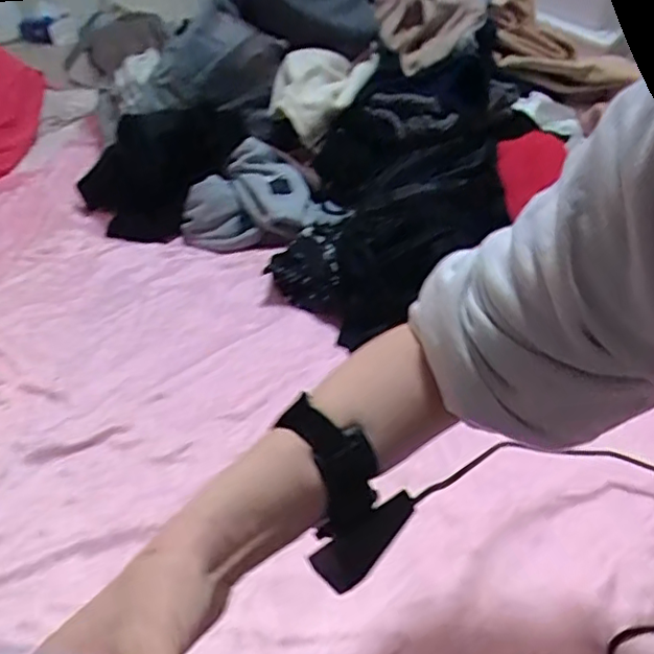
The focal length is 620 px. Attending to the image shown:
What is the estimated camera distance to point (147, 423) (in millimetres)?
728

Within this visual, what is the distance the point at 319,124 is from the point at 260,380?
1.912 feet

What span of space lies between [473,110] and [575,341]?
2.935 ft

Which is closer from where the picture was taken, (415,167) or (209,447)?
(209,447)

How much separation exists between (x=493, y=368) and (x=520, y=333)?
0.025 meters

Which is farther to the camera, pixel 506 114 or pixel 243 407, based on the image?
pixel 506 114

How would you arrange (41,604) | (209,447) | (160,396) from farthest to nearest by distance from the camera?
1. (160,396)
2. (209,447)
3. (41,604)

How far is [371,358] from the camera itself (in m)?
0.389

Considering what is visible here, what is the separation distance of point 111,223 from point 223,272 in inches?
9.65

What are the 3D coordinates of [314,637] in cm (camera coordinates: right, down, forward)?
(-1.0, 25.8, 51.7)

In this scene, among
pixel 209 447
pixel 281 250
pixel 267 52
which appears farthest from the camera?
pixel 267 52

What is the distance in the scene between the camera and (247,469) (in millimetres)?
330

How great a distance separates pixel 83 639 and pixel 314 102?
105.1 cm

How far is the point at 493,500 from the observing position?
0.608m

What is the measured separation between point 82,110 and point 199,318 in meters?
1.619

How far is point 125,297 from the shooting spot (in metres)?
0.950

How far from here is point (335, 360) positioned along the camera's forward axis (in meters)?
0.802

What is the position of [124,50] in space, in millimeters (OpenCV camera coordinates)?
(-516, -705, 1590)

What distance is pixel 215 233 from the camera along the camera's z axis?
1.043 meters

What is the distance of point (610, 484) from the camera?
2.044ft

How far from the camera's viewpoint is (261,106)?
123.4 centimetres

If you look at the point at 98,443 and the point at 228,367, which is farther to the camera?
the point at 228,367

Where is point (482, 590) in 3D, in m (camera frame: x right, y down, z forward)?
(0.135, 0.230, 0.542)
